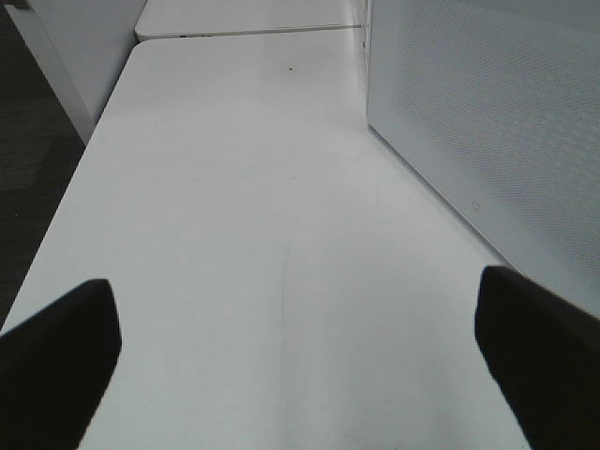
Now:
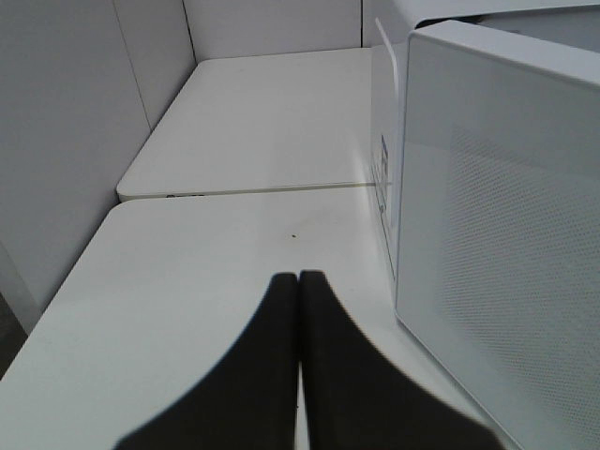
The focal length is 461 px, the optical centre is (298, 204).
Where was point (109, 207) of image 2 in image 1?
[131, 46]
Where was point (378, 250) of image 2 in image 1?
[358, 79]
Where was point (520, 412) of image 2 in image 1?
[440, 169]
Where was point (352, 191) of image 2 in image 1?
[340, 33]
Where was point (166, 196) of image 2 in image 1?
[179, 36]
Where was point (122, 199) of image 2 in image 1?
[140, 39]
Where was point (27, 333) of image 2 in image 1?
[84, 142]
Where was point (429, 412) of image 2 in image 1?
on the gripper
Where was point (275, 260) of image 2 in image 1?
[275, 89]
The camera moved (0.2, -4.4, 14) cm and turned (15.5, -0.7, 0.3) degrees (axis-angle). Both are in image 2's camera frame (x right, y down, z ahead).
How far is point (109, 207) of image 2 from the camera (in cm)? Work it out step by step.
Match in image 1: (131, 46)
Lens distortion: small
Without the rotation = (131, 46) rotated by (-15.5, 0.7, -0.3) degrees = (145, 178)
Disparity in x = 145 - 109 = 36 px
Pixels from centre = 145 - 298 = -153 px
Depth = (focal length * move right - pixels from centre * move ahead) / disparity = (461 * 0.2 - (-153) * 14) / 36 = (92.2 - (-2142)) / 36 = 2234.2 / 36 = 62.1 cm
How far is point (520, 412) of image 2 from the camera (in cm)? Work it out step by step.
Match in image 1: (440, 169)
Lens distortion: small
Without the rotation = (440, 169) rotated by (-15.5, 0.7, -0.3) degrees = (449, 294)
Disparity in y = 294 - 412 = -118 px
Pixels from centre = 294 - 204 = 90 px
Depth = (focal length * move down - pixels from centre * move ahead) / disparity = (461 * (-4.4) - 90 * 14) / (-118) = (-2028.4 - 1260) / (-118) = -3288.4 / (-118) = 27.9 cm
